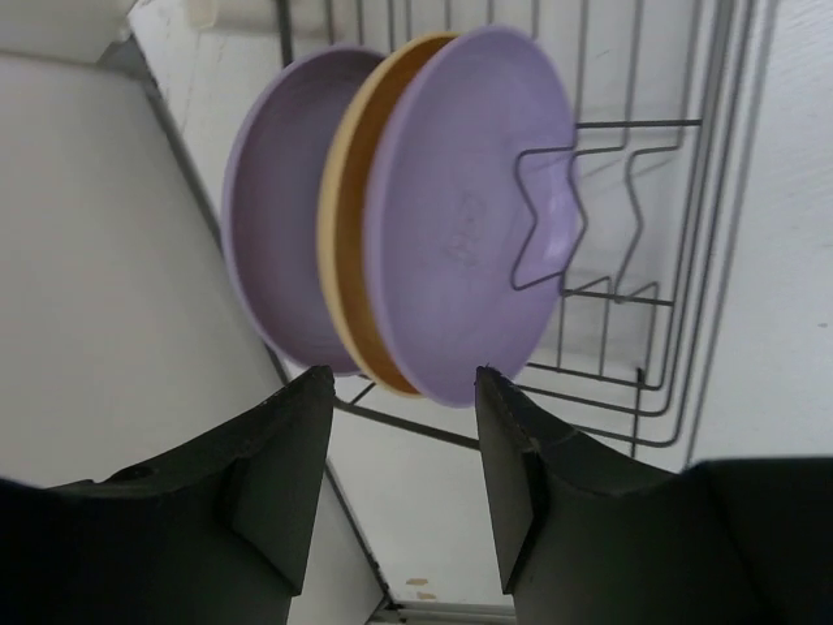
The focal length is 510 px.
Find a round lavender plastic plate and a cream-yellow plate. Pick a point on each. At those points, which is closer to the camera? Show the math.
Round lavender plastic plate: at (449, 220), depth ~ 26.8 cm
Cream-yellow plate: at (362, 123), depth ~ 21.1 cm
Comparison: 21.1 < 26.8
Closer to the camera: cream-yellow plate
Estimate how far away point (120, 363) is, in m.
0.51
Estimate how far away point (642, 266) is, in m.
0.35
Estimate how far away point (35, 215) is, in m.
0.49
